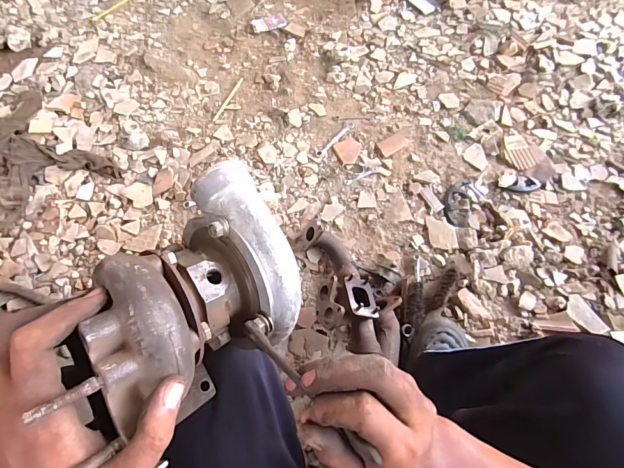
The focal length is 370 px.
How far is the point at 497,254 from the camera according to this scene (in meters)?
0.939

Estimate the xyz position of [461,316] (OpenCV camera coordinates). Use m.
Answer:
(0.342, 0.189, 0.898)

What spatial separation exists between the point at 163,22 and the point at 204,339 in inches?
57.15

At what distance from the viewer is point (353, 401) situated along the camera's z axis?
22.7 centimetres

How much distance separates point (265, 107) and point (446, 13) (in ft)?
2.460

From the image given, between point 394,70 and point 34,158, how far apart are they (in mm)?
1147

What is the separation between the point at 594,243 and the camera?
0.985 metres

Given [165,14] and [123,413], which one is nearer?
[123,413]

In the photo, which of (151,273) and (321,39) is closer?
(151,273)

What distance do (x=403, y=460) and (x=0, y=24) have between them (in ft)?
6.097

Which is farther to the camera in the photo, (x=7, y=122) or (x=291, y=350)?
(x=7, y=122)

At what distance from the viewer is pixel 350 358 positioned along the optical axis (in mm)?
236

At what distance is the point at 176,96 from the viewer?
3.809 ft

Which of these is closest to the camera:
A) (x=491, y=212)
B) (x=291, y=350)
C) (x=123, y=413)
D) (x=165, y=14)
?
(x=123, y=413)

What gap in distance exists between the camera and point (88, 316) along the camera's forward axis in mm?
218

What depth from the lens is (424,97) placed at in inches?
46.55

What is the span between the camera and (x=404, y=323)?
2.822ft

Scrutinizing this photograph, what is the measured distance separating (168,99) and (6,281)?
2.248ft

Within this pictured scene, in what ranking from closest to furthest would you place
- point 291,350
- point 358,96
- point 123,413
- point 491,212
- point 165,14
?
point 123,413 → point 291,350 → point 491,212 → point 358,96 → point 165,14

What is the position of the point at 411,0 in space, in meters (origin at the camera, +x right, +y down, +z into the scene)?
(0.356, -0.845, 1.335)

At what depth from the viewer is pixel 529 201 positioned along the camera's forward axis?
3.367ft

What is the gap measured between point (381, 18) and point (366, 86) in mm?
315

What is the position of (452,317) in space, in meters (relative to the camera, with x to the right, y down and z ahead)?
(0.324, 0.192, 0.900)
